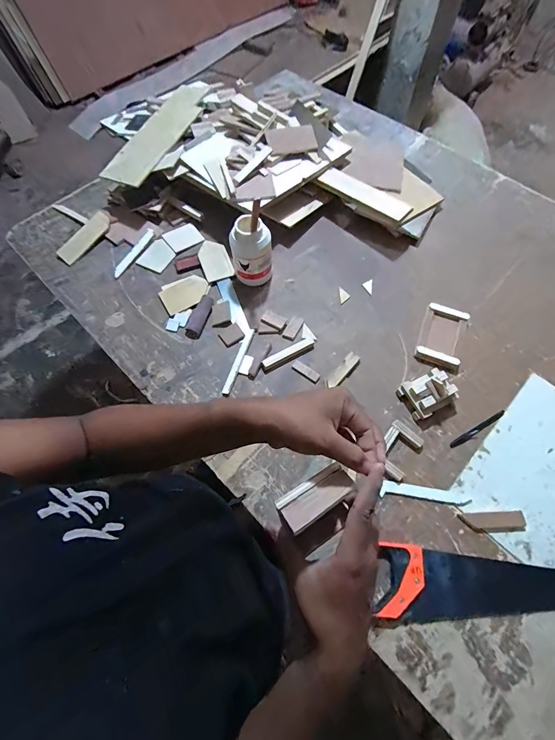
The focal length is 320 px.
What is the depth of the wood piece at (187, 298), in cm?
83.7
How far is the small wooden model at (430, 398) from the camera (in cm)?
69.0
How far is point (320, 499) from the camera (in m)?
0.299
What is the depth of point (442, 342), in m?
0.750
